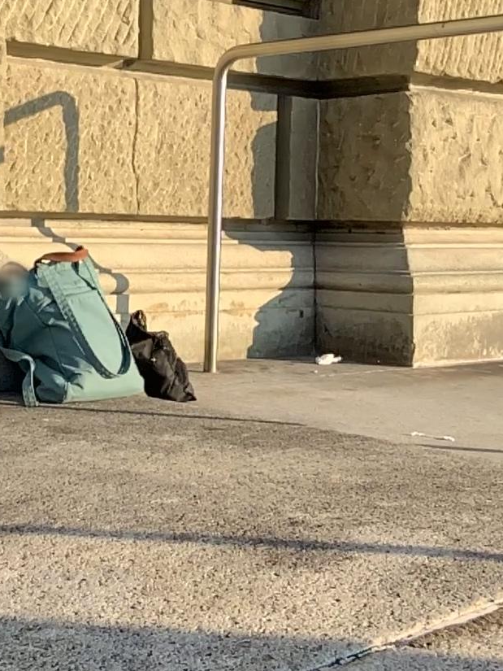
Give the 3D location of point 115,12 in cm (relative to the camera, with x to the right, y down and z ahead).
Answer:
(-44, -103, 412)

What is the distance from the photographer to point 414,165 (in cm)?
450

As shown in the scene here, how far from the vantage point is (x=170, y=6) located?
14.1 feet

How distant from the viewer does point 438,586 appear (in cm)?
158

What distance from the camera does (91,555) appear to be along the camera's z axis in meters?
1.66

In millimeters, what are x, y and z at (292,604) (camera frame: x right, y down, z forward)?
(45, 307, 1493)

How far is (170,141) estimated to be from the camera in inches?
170

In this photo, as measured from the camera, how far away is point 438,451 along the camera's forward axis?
247 cm

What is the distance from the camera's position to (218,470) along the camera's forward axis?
218 centimetres

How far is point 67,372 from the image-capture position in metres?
3.03

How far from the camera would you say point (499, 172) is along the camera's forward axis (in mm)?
4852

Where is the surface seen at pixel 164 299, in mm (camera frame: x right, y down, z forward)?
(-288, -118, 4260)
